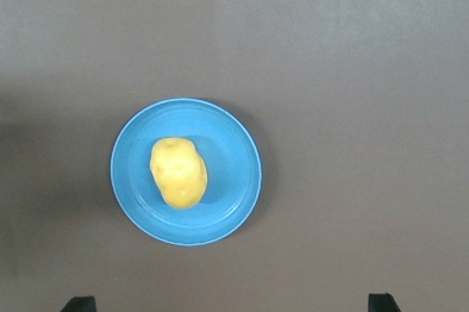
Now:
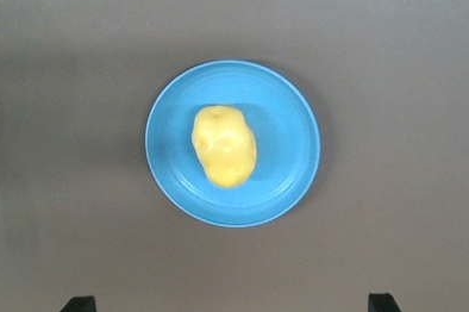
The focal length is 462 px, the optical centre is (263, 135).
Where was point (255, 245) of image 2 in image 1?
[212, 264]
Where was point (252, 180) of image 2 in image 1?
[205, 203]
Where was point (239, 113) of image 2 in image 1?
[190, 143]
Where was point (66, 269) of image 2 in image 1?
[40, 296]
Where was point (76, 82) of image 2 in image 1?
[50, 123]
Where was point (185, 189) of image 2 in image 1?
[146, 213]
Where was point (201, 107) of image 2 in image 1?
[158, 140]
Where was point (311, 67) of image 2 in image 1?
[251, 102]
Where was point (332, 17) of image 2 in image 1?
[266, 60]
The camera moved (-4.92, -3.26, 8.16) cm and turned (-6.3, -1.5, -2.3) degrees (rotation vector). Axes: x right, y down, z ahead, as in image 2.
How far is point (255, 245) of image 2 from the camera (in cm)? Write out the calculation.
Same point in image 1: (212, 264)
Lens distortion: small
With the camera's turn undone = (212, 264) rotated by (6.3, 1.5, 2.3) degrees = (221, 209)
Parallax in y = 209 - 245 = -36 px
Pixels from centre = 209 - 135 = 74 px
Depth = (focal length * move down - pixels from centre * move ahead) / parallax = (462 * (-3.26) - 74 * 8.16) / (-36) = (-1506.12 - 603.84) / (-36) = -2109.96 / (-36) = 58.6 cm
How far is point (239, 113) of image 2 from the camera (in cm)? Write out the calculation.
Same point in image 1: (190, 143)
Lens distortion: small
With the camera's turn undone = (190, 143) rotated by (6.3, 1.5, 2.3) degrees = (203, 89)
Parallax in x = 203 - 239 = -36 px
Pixels from centre = 203 - 263 = -60 px
Depth = (focal length * move right - pixels from centre * move ahead) / parallax = (462 * (-4.92) - (-60) * 8.16) / (-36) = (-2273.04 - (-489.6)) / (-36) = -1783.44 / (-36) = 49.5 cm
